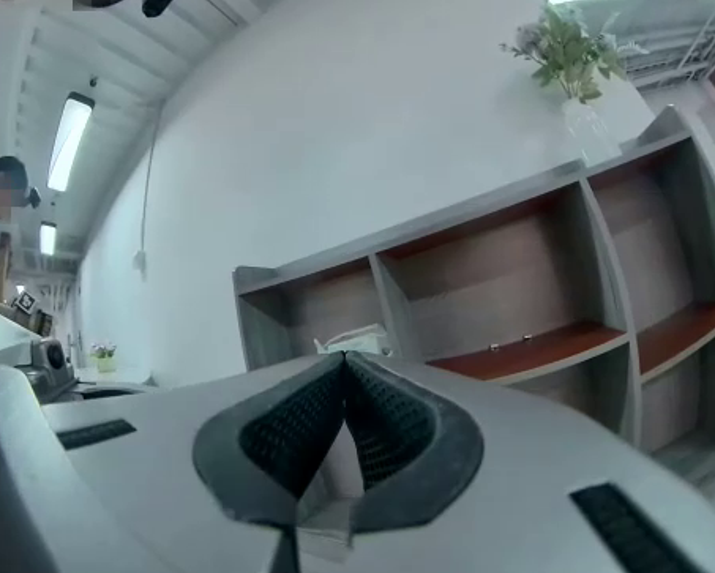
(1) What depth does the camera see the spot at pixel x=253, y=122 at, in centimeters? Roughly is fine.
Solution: Approximately 66 cm
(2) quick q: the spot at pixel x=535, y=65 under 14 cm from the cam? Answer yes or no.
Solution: No
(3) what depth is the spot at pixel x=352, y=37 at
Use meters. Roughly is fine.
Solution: Approximately 0.49 m
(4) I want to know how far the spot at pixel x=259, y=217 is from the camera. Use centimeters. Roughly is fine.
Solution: Approximately 63 cm
